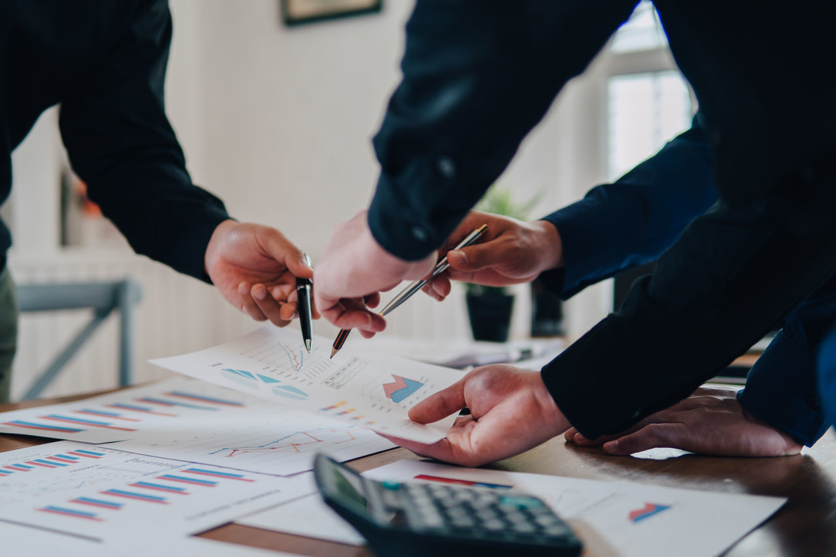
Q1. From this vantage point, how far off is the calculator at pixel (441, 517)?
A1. 0.546 meters

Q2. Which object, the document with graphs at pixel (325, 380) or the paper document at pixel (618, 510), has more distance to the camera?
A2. The document with graphs

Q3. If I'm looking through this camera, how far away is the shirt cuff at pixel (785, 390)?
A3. 0.764 meters

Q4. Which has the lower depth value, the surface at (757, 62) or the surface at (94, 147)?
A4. The surface at (757, 62)

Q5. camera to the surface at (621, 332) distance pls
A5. 0.685 meters

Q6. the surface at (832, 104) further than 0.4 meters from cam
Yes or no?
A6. Yes

